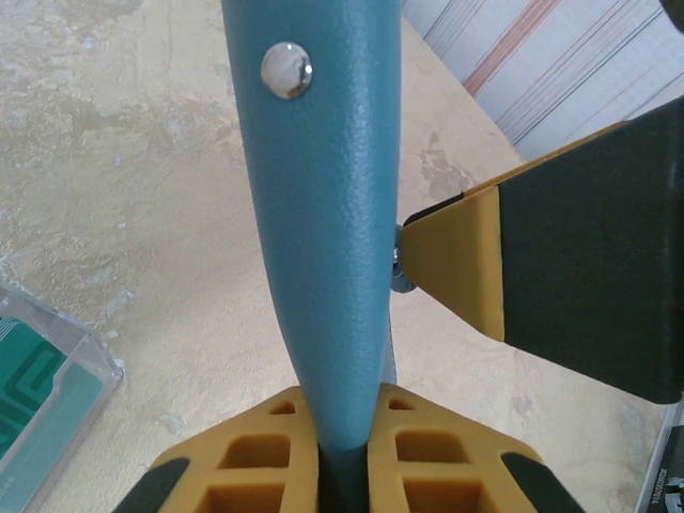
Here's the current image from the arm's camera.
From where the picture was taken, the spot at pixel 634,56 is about 52.7 cm away.
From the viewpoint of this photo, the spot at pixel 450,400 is 31.2 cm away.
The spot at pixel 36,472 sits 17.4 cm from the camera.
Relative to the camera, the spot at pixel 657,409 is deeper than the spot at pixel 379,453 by 36.9 cm.
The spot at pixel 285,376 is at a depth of 26.1 cm.
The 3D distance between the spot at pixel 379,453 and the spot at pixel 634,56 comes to 65.9 cm.
